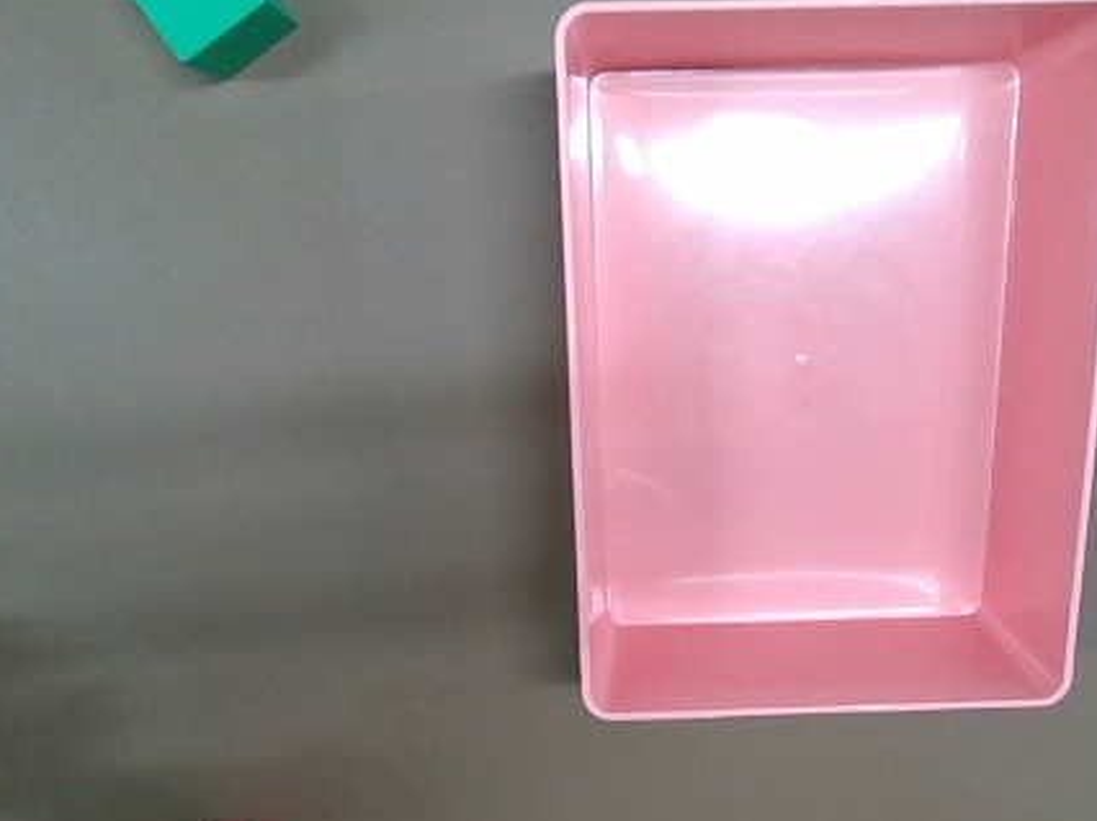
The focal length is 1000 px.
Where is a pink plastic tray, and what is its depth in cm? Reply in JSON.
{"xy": [840, 207], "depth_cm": 51.8}
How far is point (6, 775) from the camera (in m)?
0.61
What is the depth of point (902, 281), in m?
0.53
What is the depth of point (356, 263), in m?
0.53
